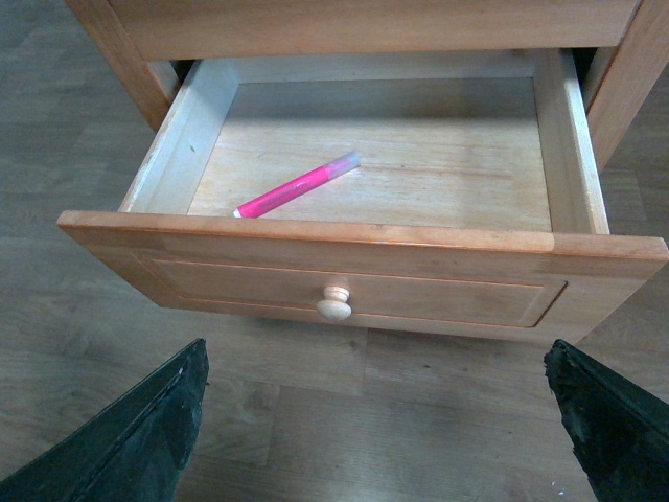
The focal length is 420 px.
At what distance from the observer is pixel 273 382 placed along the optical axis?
611mm

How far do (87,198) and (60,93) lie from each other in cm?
40.4

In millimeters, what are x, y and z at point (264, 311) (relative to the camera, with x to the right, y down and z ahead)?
(-61, 48, 363)

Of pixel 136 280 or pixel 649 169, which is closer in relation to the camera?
pixel 136 280

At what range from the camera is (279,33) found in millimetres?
310

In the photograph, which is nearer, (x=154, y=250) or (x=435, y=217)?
(x=154, y=250)

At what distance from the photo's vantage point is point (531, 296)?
26.1 centimetres

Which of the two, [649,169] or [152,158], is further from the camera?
[649,169]

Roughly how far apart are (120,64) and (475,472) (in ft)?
1.942

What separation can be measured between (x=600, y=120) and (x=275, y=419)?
1.699 ft

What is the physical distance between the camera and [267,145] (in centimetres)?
42.7

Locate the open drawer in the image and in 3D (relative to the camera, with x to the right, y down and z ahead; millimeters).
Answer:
(450, 288), at (74, 20, 267)

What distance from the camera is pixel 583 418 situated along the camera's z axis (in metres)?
0.084

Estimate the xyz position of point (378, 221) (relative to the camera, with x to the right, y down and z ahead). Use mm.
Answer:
(38, -31, 363)

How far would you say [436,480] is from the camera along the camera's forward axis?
20.58 inches

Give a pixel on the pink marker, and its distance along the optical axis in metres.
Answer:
(298, 187), 0.384 metres

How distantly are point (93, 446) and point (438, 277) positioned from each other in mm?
218

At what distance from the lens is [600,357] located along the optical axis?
0.565 metres

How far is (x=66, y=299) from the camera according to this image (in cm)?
74.1
